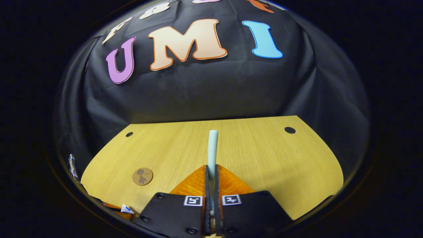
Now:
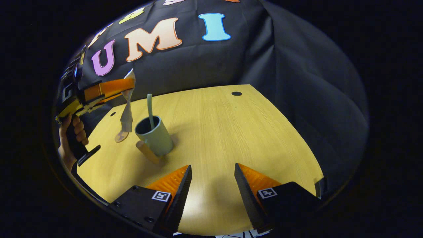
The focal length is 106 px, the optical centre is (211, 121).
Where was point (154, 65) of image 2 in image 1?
[188, 80]
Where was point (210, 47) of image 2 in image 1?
[262, 66]
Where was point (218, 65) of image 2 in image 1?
[268, 90]
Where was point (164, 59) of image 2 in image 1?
[202, 74]
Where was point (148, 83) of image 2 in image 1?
[179, 104]
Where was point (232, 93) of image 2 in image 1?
[285, 129]
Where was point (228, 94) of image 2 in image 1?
[281, 130]
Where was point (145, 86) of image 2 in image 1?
[173, 106]
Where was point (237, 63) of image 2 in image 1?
[286, 89]
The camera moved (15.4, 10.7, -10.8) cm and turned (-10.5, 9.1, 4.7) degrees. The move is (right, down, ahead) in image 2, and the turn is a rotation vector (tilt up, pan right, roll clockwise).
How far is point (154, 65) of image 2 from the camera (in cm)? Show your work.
In image 1: (188, 80)
Lens distortion: too large to triangulate
Depth ~ 48.9 cm
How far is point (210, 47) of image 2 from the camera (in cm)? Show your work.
In image 1: (262, 66)
Lens distortion: too large to triangulate
Depth ~ 47.6 cm
